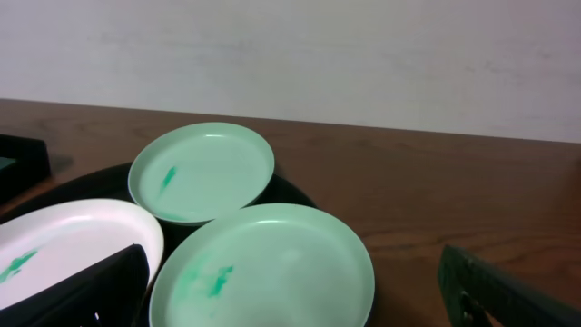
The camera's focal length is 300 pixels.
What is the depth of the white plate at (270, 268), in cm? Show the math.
Real span ≈ 18.5 cm
Opposite edges: (164, 265), (371, 265)
Span in the image = 371 - 164 = 207 px
Distance from the camera = focal length * real span / span in the image = 300 * 18.5 / 207 = 26.8 cm
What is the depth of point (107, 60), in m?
0.580
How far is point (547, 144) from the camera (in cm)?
57.4
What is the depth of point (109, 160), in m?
0.453
